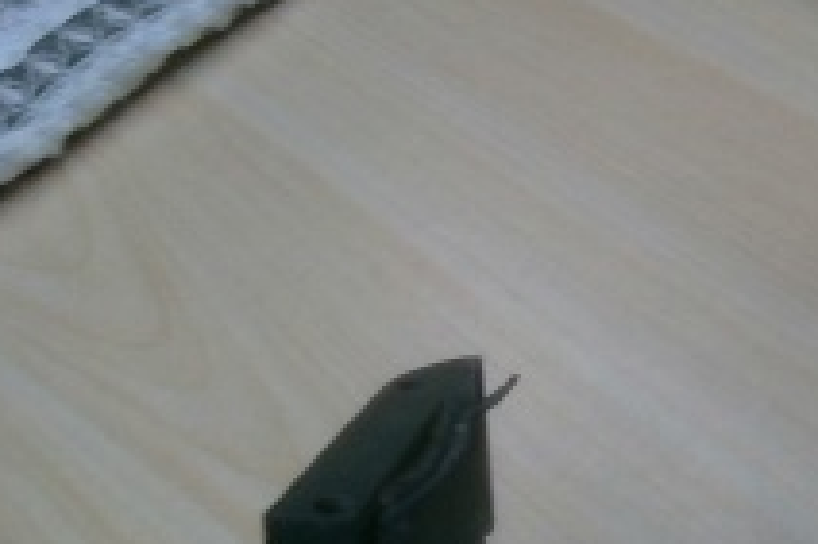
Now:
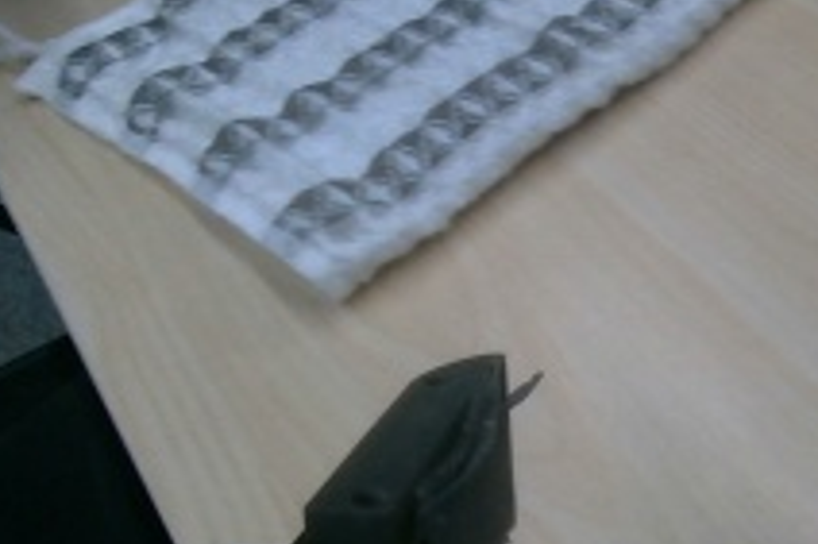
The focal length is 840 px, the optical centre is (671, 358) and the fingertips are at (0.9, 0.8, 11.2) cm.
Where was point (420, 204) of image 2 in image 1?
[23, 131]
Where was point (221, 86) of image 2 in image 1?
out of view
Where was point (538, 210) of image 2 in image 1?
[158, 129]
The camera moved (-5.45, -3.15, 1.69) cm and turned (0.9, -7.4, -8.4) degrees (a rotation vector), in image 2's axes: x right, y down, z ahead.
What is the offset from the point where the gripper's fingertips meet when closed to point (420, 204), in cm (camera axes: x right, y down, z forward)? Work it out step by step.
Same point in image 1: (23, 131)
Lens distortion: small
With the camera's turn undone = (23, 131) rotated by (-0.9, 7.4, 8.4) degrees = (218, 86)
Disparity in x = 218 - 420 = -202 px
Pixels from centre = 218 - 671 = -453 px
Depth = (focal length * move right - pixels from centre * move ahead) / disparity = (840 * (-5.45) - (-453) * 1.69) / (-202) = (-4578 - (-765.57)) / (-202) = -3812.43 / (-202) = 18.9 cm
Right of the camera = (x - centre x) * depth / focal length = (420 - 671) * 18.9 / 840 = -5.6 cm
Down from the camera = (y - centre y) * depth / focal length = (204 - 358) * 18.9 / 840 = -3.5 cm
From the fingertips = (right, down, depth) - fingertips = (-5.6, -3.5, 18.9) - (0.9, 0.8, 11.2) = (-6.5, -4.3, 7.7) cm
Would the fingertips close on that exact spot? no
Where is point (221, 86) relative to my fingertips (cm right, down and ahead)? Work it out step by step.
Same point in image 1: out of view, so can't triangulate
Depth by eye ≈ 21.4 cm
Right of the camera ≈ -11.6 cm
Down from the camera ≈ -7.0 cm
From the fingertips = (right, down, depth) - fingertips = (-11.6, -7.0, 21.4) - (0.9, 0.8, 11.2) = (-12.5, -7.8, 10.2) cm
Would the fingertips close on that exact spot? no
